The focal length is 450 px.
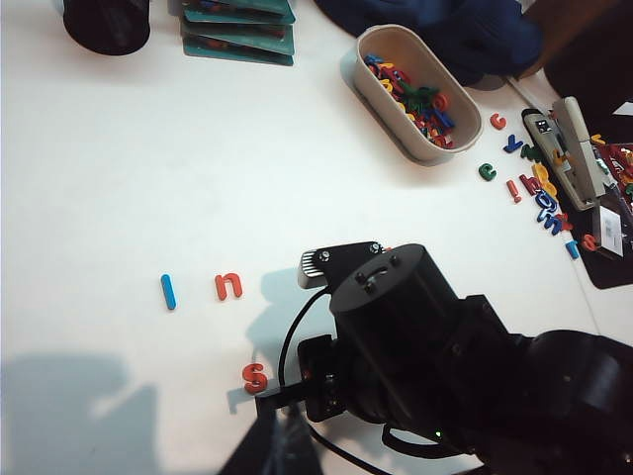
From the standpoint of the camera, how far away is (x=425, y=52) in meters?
0.59

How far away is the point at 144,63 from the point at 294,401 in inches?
15.20

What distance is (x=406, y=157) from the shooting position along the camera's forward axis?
0.57 metres

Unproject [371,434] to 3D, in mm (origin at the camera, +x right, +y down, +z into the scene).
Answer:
(43, 180, 414)

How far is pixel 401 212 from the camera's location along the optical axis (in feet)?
1.74

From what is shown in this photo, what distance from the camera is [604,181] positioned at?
671mm

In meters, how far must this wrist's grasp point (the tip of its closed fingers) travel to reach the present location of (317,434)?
0.33

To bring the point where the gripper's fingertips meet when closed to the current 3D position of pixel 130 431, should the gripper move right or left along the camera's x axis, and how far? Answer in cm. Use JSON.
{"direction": "left", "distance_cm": 14.2}

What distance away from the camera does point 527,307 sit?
21.34 inches

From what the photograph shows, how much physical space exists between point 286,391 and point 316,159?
28.4 cm

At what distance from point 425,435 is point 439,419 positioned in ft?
0.06

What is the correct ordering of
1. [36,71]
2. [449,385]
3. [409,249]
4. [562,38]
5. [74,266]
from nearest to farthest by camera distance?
[449,385] → [409,249] → [74,266] → [36,71] → [562,38]

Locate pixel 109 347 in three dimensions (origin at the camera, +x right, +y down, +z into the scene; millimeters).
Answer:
(-176, 89, 368)

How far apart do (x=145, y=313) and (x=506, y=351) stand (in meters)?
0.29

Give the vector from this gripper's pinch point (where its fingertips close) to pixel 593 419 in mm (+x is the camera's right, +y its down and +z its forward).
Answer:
(114, 32, 81)

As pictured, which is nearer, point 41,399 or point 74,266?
point 41,399

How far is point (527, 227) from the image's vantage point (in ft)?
1.95

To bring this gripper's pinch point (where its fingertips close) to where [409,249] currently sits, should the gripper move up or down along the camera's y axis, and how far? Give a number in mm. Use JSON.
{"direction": "up", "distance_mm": 32}

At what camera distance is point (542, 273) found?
57.2cm

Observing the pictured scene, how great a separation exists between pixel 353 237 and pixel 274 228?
89mm

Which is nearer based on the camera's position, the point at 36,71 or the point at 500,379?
the point at 500,379

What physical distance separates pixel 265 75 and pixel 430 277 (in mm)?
396

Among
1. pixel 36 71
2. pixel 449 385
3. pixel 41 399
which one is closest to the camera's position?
pixel 449 385

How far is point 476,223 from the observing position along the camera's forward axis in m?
0.57

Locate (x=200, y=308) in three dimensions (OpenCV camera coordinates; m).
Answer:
(-0.112, 0.063, 0.405)

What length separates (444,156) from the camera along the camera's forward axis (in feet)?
1.81

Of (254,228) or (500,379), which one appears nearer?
(500,379)
